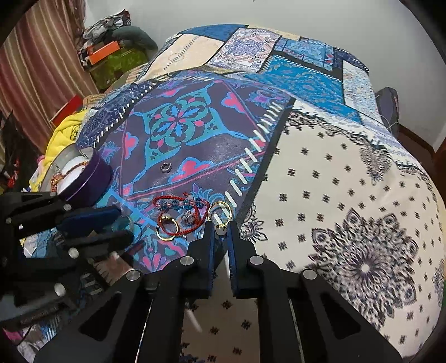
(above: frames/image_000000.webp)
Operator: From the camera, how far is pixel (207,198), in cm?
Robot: 14cm
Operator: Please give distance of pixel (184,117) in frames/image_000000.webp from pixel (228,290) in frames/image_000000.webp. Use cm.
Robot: 16cm
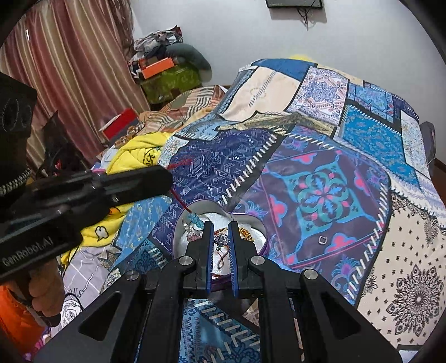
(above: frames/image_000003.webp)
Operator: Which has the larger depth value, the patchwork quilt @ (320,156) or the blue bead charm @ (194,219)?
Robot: the patchwork quilt
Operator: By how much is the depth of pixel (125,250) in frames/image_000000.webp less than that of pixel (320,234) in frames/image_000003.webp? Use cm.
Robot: 5cm
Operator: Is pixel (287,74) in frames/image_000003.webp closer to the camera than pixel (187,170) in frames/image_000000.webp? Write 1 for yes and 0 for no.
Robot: 0
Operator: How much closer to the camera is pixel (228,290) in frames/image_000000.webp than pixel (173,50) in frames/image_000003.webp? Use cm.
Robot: 102cm
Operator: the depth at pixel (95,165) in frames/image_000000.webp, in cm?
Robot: 13cm
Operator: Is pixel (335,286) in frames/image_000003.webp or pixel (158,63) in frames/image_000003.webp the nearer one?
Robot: pixel (335,286) in frames/image_000003.webp
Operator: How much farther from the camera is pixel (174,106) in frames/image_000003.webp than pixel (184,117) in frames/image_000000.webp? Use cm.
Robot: 83cm
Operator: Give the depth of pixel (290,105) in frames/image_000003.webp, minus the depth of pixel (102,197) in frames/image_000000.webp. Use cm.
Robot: 30cm
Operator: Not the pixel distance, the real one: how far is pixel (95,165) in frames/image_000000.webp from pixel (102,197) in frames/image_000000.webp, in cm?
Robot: 3cm
